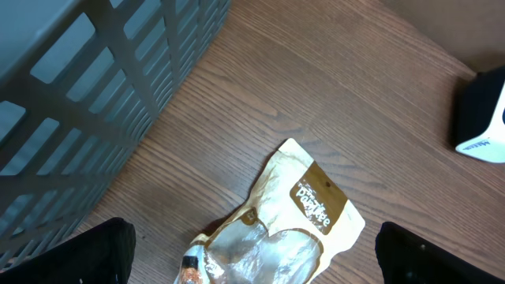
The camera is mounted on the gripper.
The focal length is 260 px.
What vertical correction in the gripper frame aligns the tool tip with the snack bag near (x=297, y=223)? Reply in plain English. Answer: The TCP, moving up or down in the gripper's own frame to center on the snack bag near (x=297, y=223), needs to go 0.140m down.
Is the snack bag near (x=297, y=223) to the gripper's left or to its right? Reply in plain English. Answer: Relative to the end effector, the snack bag near (x=297, y=223) falls on the right.
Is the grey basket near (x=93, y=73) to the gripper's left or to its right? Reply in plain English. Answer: Relative to the end effector, the grey basket near (x=93, y=73) falls on the left.
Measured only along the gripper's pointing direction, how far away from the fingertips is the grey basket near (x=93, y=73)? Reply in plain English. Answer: In the gripper's forward direction, the gap from the tips to the grey basket near (x=93, y=73) measures 0.041m.
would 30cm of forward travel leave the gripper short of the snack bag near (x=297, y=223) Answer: No
